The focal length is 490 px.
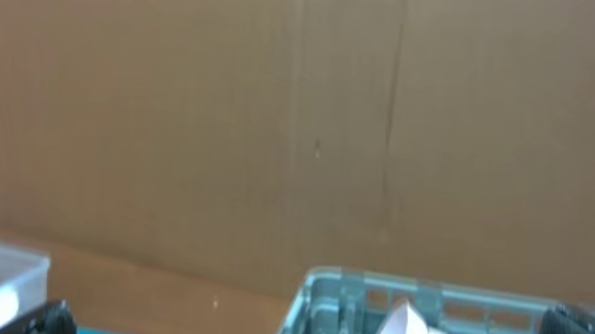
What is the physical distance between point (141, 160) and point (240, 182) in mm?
189

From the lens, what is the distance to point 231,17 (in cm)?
70.1

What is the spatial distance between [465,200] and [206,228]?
407 mm

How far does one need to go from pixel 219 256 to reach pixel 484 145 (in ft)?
1.45

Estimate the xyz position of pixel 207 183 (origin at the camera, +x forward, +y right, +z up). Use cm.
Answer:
(78.1, -14.1, -2.6)

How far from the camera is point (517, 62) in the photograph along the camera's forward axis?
1.881 feet

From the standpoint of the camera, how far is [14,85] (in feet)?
2.96

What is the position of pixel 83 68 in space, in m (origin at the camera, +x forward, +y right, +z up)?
(0.828, -0.361, 0.167)

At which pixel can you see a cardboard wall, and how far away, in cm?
(281,76), 69.2 cm

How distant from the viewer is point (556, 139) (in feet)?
1.89

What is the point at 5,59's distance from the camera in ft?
2.95

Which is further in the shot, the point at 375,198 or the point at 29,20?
the point at 29,20

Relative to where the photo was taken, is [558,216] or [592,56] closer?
[592,56]

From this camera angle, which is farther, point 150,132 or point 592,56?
point 150,132

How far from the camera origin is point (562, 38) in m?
0.55

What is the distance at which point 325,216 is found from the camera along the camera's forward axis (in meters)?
0.71

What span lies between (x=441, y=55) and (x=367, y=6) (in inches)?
4.48

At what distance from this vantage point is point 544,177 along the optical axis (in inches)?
23.29
